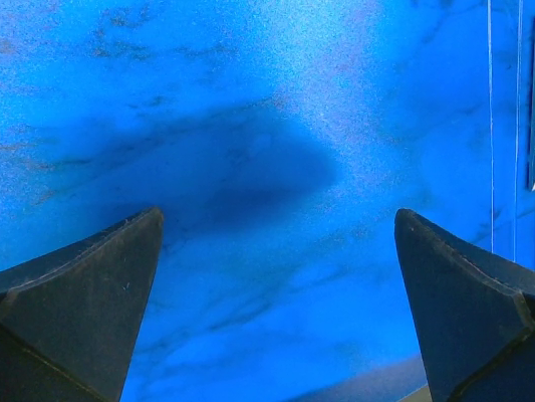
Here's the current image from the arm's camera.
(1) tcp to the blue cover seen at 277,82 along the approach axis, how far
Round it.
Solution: 4 centimetres
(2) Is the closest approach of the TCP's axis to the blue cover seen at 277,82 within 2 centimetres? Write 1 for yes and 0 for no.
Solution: 0
